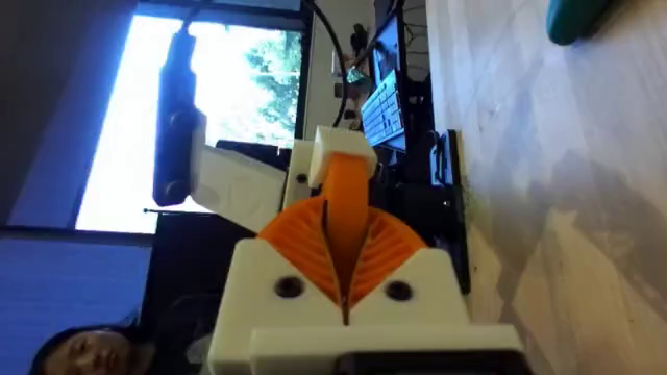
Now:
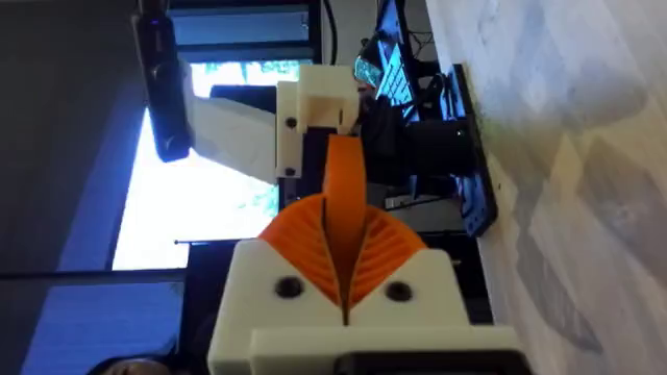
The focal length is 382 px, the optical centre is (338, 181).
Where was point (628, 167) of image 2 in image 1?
[590, 329]
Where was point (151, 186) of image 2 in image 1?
[122, 148]
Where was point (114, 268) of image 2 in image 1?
[77, 227]
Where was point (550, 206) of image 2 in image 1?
[519, 315]
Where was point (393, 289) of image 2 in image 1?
on the gripper
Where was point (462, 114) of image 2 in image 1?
[449, 181]
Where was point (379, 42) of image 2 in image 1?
[375, 51]
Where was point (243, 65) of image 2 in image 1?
[227, 27]
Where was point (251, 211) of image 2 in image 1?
hidden
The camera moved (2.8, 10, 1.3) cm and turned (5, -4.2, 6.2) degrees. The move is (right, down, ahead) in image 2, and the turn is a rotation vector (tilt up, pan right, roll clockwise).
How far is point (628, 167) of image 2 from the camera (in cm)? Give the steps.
Same point in image 1: (590, 329)
Lens distortion: small
Without the rotation = (590, 329) rotated by (-5, 4.2, -6.2) degrees = (661, 346)
Shift in y = 346 - 167 = 179 px
Pixels from centre = 346 - 181 = 165 px
Depth = (focal length * move down - pixels from centre * move ahead) / shift = (382 * 10 - 165 * 1.3) / 179 = (3820 - 214.5) / 179 = 3605.5 / 179 = 20.1 cm
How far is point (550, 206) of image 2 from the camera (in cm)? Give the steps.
Same point in image 1: (519, 315)
Lens distortion: small
Without the rotation = (519, 315) rotated by (-5, 4.2, -6.2) degrees = (578, 336)
Shift in y = 336 - 206 = 130 px
Pixels from centre = 336 - 181 = 155 px
Depth = (focal length * move down - pixels from centre * move ahead) / shift = (382 * 10 - 155 * 1.3) / 130 = (3820 - 201.5) / 130 = 3618.5 / 130 = 27.8 cm
